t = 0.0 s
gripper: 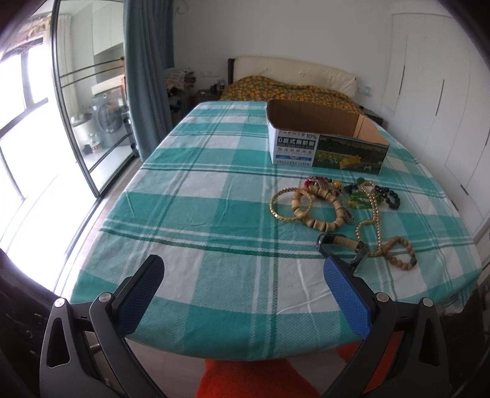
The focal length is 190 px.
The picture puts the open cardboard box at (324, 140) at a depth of 13.3 inches.
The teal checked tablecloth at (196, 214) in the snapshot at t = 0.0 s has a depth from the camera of 11.2 inches.
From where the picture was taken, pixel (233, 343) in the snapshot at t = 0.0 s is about 6.2 inches away.
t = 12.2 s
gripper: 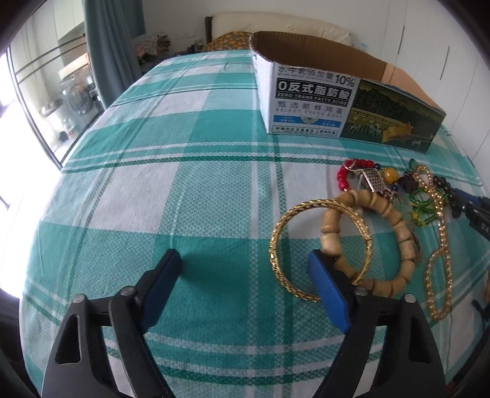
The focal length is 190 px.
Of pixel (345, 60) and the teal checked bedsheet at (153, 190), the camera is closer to the teal checked bedsheet at (153, 190).
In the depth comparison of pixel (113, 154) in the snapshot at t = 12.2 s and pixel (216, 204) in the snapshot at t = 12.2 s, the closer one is pixel (216, 204) in the snapshot at t = 12.2 s.
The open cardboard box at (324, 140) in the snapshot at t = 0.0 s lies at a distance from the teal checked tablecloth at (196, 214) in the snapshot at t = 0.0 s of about 10.9 inches.
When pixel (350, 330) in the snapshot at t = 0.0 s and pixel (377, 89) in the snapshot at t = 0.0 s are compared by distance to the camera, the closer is pixel (350, 330) in the snapshot at t = 0.0 s.
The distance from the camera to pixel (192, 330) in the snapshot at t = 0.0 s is 6.4 inches.
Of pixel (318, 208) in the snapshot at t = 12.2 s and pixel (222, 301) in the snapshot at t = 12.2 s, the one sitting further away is pixel (318, 208) in the snapshot at t = 12.2 s.
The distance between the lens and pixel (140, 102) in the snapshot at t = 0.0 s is 56.1 inches.
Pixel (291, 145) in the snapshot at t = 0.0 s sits 14.0 inches from the camera.
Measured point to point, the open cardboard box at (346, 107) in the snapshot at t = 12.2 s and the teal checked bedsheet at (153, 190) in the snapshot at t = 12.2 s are 8.1 inches apart.
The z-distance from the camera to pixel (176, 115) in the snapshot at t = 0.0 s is 80.8 inches.
